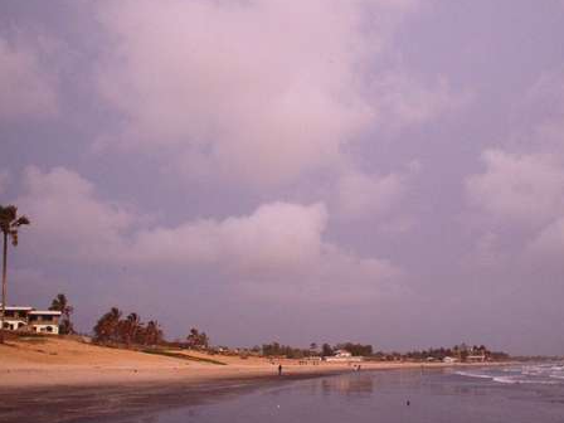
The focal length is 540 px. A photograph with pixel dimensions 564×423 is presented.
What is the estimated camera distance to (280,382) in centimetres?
6420

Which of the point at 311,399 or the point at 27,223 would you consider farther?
the point at 27,223

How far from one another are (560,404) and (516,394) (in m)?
9.86

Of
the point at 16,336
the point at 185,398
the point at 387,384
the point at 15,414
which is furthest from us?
the point at 16,336

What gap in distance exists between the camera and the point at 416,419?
27.5 meters

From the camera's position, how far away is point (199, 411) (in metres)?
29.9

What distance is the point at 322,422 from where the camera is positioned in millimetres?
26452

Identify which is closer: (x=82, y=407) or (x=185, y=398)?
(x=82, y=407)

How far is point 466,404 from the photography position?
117ft

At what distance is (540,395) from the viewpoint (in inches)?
1699

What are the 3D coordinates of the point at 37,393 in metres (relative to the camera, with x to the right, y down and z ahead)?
(-14.94, 11.12, 34.59)

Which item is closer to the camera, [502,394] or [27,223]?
[502,394]

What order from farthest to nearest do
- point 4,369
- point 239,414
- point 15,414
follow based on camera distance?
point 4,369 → point 239,414 → point 15,414

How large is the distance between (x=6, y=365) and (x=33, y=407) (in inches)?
868

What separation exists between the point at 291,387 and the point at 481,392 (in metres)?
18.2

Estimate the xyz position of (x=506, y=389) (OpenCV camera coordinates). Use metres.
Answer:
(21.51, 17.02, 51.13)

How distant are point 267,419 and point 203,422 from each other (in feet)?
11.3

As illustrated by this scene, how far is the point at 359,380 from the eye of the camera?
6958 centimetres

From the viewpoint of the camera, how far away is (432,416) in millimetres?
29341

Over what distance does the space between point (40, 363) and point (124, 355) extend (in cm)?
2583

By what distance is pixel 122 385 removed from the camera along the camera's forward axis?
4520 cm

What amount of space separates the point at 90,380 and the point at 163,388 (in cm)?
647

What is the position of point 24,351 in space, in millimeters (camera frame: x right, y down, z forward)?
(-25616, 13987, 56351)
